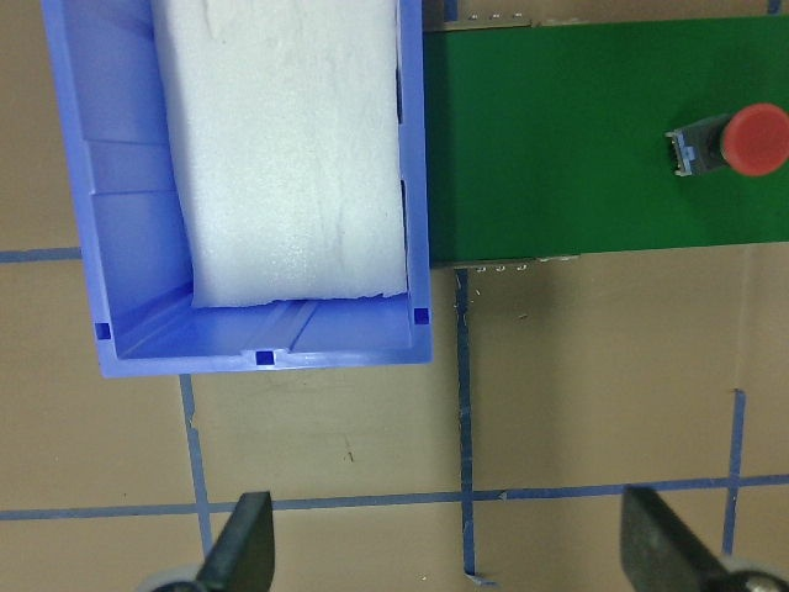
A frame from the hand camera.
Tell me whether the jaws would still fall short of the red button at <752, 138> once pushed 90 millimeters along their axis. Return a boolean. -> true
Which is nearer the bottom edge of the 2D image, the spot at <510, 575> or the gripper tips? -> the spot at <510, 575>
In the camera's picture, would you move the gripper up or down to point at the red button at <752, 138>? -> up
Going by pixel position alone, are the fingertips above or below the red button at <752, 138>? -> below
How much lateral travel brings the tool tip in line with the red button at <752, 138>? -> right: 191 millimeters
